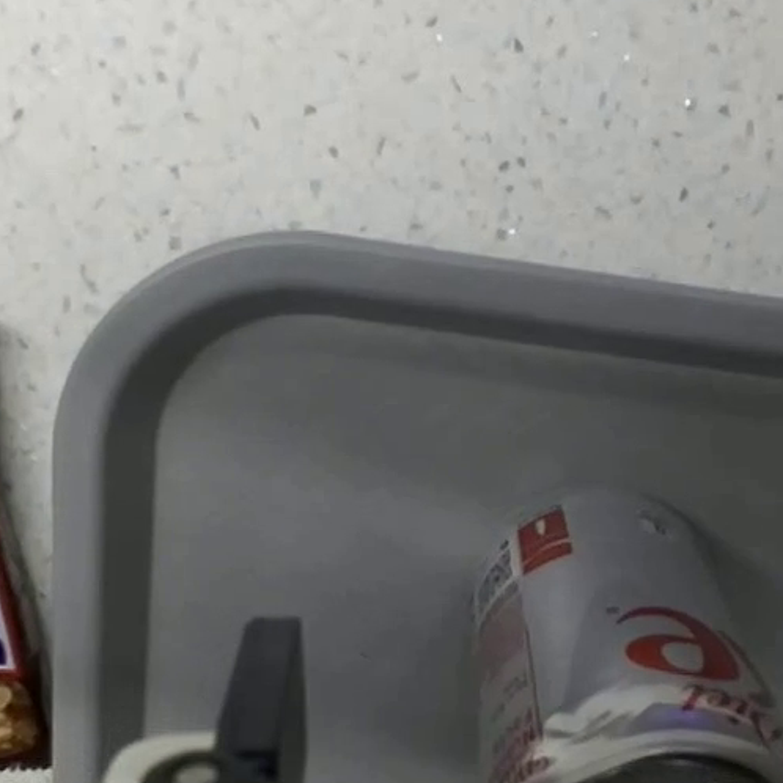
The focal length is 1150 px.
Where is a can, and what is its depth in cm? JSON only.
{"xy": [646, 780], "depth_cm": 17.9}
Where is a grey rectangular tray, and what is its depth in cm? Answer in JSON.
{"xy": [340, 390], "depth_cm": 26.5}
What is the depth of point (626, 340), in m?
0.247
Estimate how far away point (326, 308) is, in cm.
25.3
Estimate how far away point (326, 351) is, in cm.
26.1
